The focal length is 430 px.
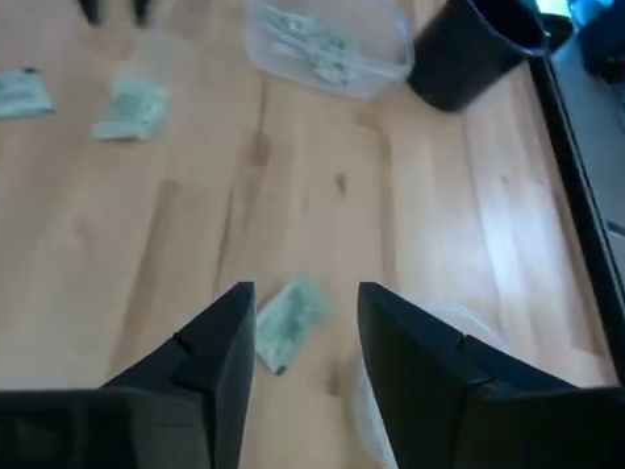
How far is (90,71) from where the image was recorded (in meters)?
0.27

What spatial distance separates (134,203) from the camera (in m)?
0.24

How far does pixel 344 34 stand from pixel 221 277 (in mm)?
276

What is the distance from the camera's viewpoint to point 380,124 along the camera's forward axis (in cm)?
38.3

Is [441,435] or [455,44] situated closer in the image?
[441,435]

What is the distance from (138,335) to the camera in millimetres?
215

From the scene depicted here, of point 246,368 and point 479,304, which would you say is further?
point 479,304

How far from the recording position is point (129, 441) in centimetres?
3.5

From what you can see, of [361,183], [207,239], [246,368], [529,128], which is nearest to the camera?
[246,368]

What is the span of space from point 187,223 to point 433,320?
0.20 metres

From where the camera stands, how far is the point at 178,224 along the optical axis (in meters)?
0.25

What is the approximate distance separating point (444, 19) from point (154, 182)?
0.30 meters

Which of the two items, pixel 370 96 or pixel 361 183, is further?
pixel 370 96

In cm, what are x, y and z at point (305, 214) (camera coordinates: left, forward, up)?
(0.5, 30.1, 1.4)

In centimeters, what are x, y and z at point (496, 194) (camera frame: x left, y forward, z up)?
(-17.3, 42.0, 3.8)

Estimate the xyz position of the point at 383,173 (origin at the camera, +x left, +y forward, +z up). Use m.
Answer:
(-0.057, 0.358, 0.050)

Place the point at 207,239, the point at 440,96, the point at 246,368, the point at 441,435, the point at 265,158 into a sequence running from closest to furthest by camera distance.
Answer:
the point at 441,435
the point at 246,368
the point at 207,239
the point at 265,158
the point at 440,96

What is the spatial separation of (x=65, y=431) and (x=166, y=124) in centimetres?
26.9

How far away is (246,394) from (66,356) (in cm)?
14.7

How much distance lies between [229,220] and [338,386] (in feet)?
0.40

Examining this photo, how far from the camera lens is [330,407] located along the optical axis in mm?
249

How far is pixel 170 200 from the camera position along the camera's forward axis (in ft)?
0.84

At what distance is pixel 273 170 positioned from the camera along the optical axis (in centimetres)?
30.3
